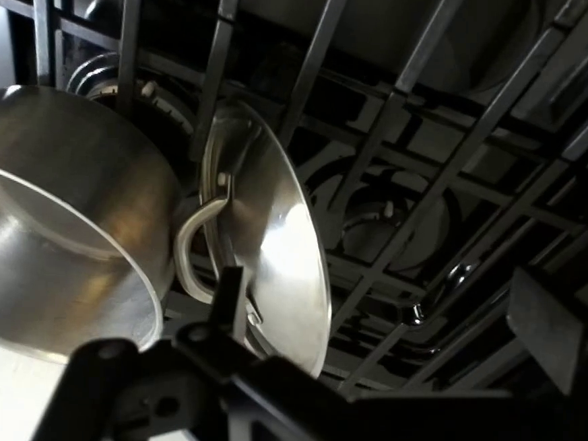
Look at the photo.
How far into the scene is the surface at (x=560, y=124), counting from the camera?
Answer: roughly 28.5 cm
what is distance of the surface at (x=479, y=56) to the camera
Answer: roughly 28.0 cm
Could you estimate how far the surface at (x=527, y=306) is from the camera?
Answer: roughly 14.9 cm
How far off is the surface at (x=370, y=106) from whoever took this picture?
Answer: roughly 32.0 cm
Answer this for the image: the surface at (x=227, y=25) closer to the camera than the surface at (x=45, y=263)? Reply YES or NO.
Answer: YES
